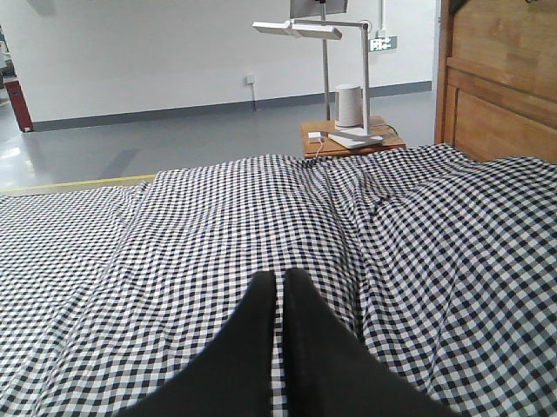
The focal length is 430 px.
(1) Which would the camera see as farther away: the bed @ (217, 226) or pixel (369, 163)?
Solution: pixel (369, 163)
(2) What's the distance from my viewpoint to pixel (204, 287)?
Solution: 81.9 cm
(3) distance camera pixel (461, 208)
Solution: 81.5 cm
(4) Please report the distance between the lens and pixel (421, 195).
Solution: 92.5 cm
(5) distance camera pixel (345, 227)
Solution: 104.1 cm
